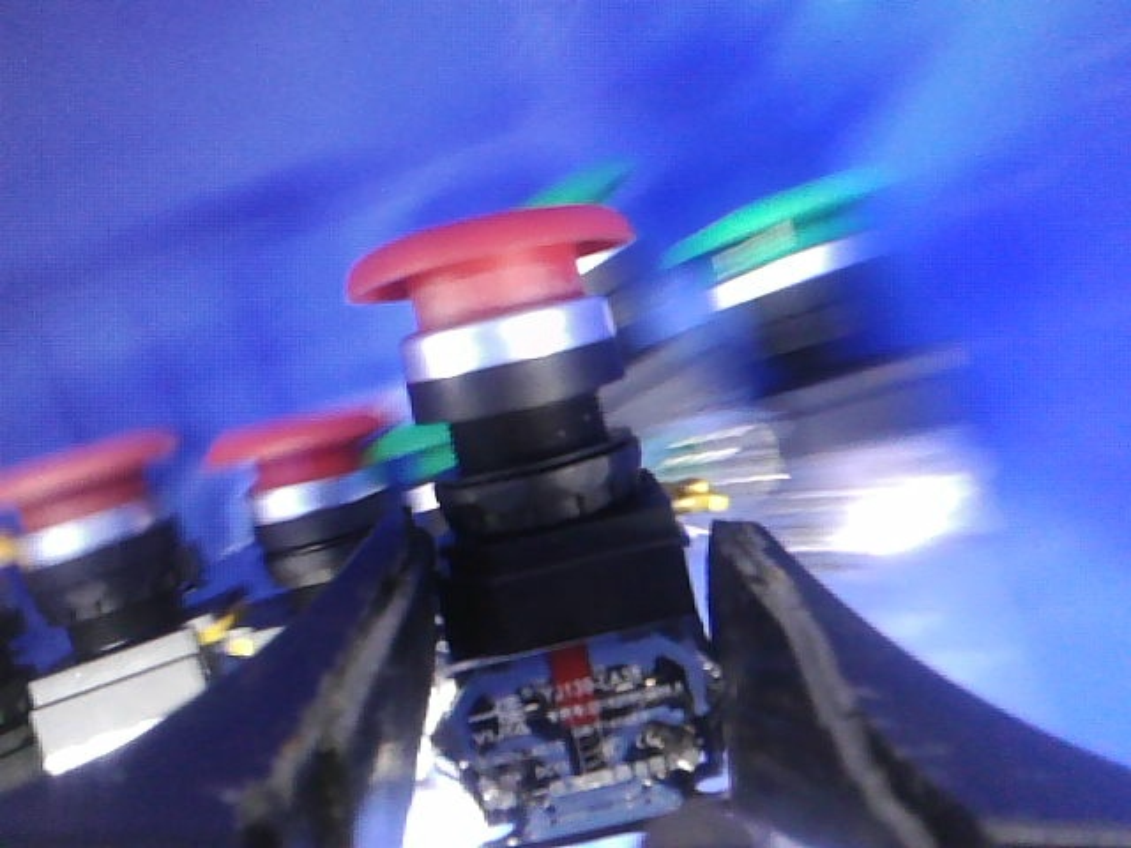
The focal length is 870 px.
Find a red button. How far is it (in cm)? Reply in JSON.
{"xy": [478, 269], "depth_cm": 11.3}
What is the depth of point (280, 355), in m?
0.23
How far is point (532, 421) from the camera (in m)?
0.11
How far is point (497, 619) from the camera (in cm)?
10.8
